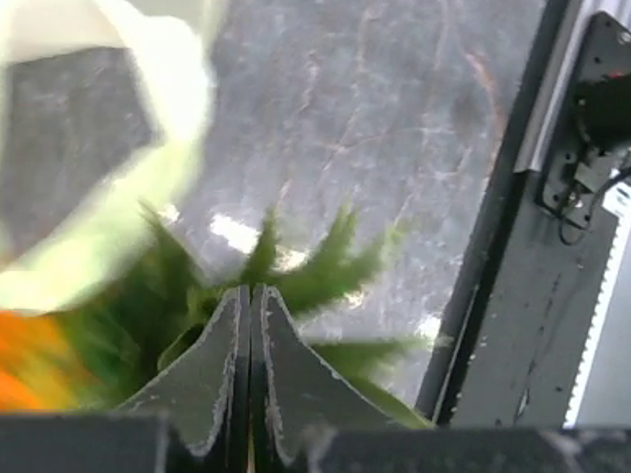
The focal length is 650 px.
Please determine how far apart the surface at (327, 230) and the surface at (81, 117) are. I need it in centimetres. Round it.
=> I get 19 cm.
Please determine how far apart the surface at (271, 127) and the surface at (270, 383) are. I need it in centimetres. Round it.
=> I get 38 cm.
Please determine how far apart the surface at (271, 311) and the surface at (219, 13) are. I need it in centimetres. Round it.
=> I get 36 cm.
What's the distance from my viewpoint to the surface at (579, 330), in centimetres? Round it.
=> Close to 59 cm.
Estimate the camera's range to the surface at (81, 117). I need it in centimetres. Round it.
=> Roughly 39 cm.
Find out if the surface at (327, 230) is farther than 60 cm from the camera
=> No
